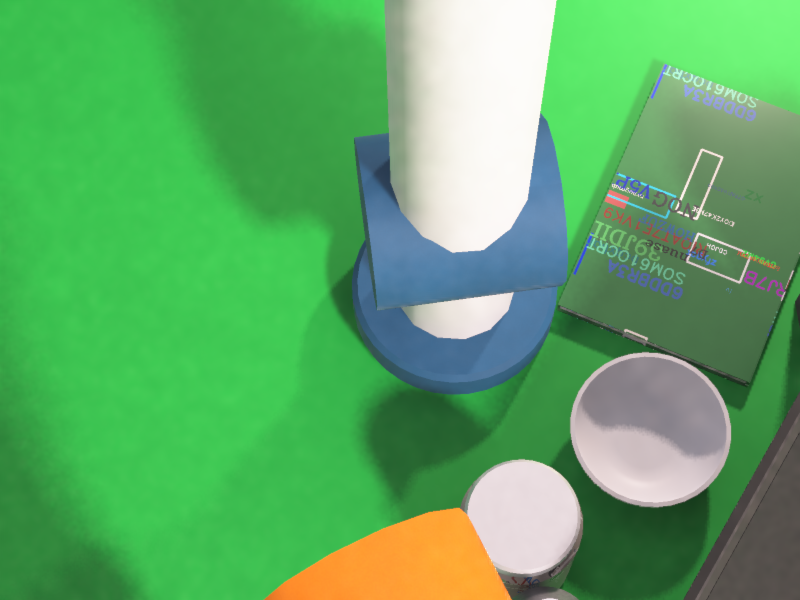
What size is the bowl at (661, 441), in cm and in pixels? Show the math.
Real size: about 10.6 cm
Opposite edges: (593, 373), (706, 486)
Apparent size = sqrt((706 - 593)^2 + (486 - 373)^2) = 160 px
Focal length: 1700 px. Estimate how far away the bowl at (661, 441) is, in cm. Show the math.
Distance = focal length * real size / apparent size = 1700 * 10.6 / 160 = 112.6 cm
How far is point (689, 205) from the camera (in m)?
1.206
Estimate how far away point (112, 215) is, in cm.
121.9
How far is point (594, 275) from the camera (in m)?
1.188
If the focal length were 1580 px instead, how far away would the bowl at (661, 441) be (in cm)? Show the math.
Distance = focal length * real size / apparent size = 1580 * 10.6 / 160 = 104.7 cm
